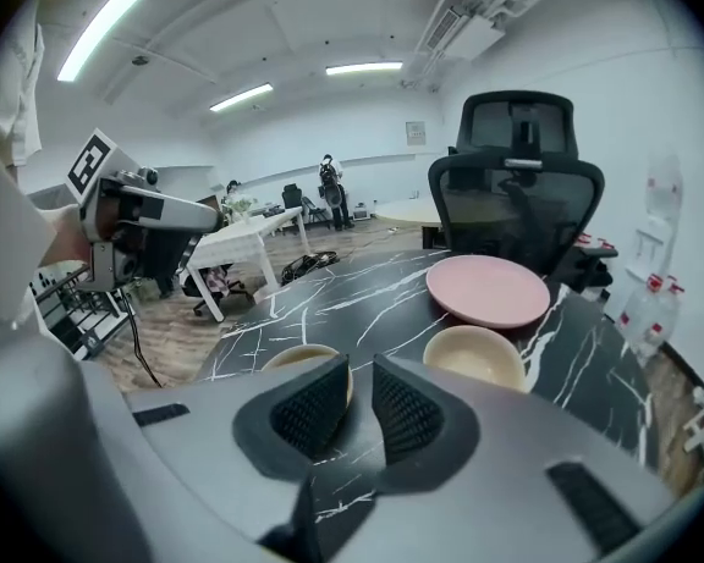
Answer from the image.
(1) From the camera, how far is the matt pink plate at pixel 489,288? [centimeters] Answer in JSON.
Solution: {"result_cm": 33.5}
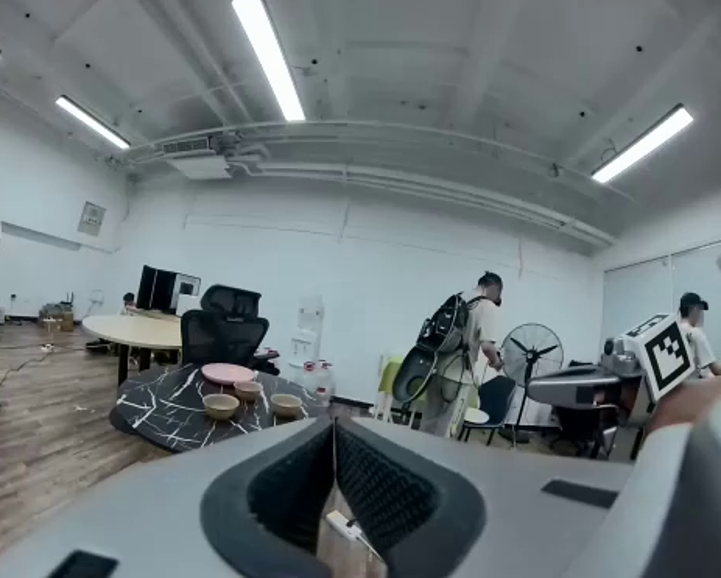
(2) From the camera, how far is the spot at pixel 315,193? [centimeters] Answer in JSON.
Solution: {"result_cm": 310.7}
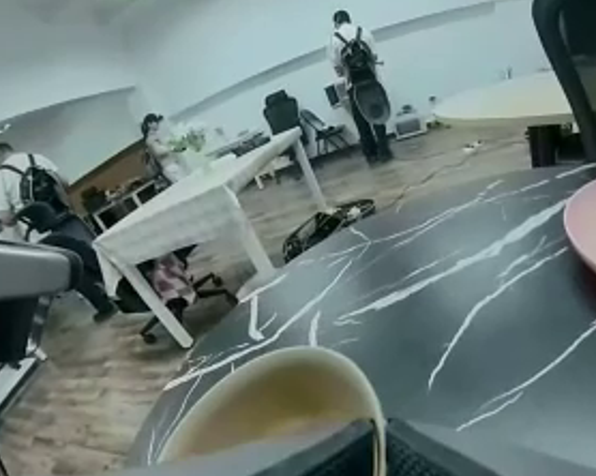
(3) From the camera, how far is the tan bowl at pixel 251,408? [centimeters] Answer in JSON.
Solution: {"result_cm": 15.1}
